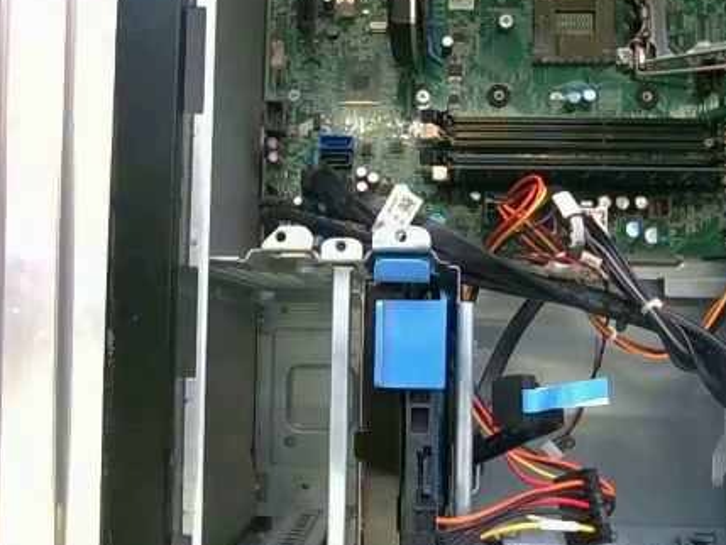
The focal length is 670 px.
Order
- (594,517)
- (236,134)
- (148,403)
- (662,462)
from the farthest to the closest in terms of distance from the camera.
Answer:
1. (662,462)
2. (236,134)
3. (594,517)
4. (148,403)

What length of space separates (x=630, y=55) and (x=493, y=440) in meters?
0.217

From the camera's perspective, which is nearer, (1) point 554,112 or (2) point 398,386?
(2) point 398,386

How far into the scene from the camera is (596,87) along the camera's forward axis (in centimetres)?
34.2

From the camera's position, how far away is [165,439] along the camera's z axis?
0.614ft

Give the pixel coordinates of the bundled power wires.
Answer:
(535, 523)

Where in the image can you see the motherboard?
(571, 61)

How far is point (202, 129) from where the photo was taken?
7.87 inches

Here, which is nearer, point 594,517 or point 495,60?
point 594,517

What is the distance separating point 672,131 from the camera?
32.9cm

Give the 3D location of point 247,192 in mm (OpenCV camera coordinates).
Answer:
(-54, -38, 325)

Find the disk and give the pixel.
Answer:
(410,342)

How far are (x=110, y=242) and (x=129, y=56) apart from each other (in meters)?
0.053

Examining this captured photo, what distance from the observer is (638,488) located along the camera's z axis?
1.111 feet

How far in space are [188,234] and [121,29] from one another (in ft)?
0.201

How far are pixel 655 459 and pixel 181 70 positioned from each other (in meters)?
0.294

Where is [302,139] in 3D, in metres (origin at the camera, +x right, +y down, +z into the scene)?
(-0.031, -0.068, 0.353)

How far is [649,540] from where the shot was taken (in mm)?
332

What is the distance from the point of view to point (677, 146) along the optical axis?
32.7cm

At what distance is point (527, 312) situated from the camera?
1.007 ft
